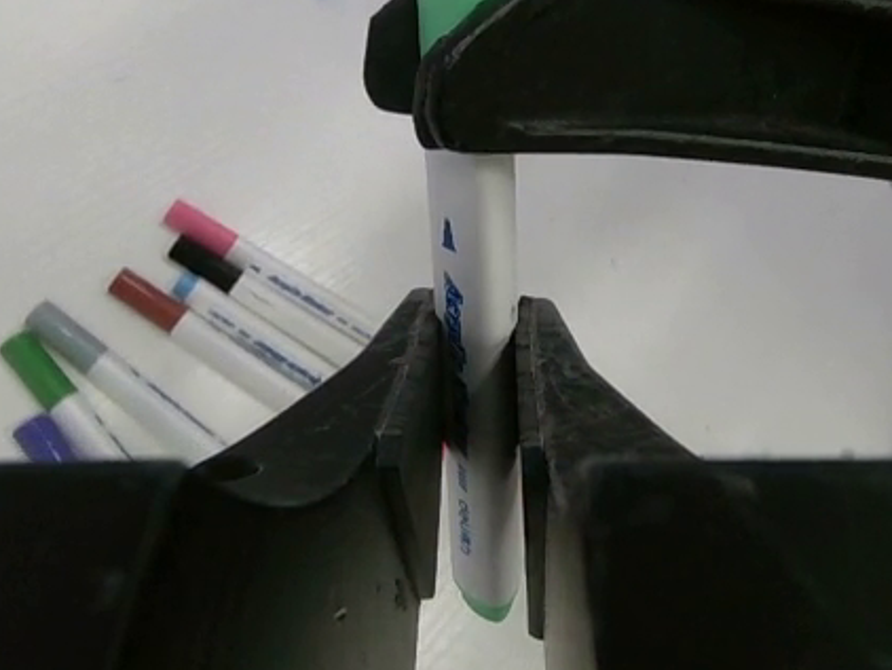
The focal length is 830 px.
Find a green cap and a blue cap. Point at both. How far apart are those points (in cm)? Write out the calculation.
Green cap: pixel (24, 354), depth ≈ 30.2 cm
Blue cap: pixel (41, 440), depth ≈ 29.5 cm
Offset in the image plane ≈ 3.2 cm
Depth offset = 30.2 − 29.5 = 0.7 cm
Total distance = √(offset in the image plane² + depth offset²) = √(3.2² + 0.7²) = 3.3 cm
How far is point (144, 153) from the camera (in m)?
0.357
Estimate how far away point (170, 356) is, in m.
0.334
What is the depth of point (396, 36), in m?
0.112
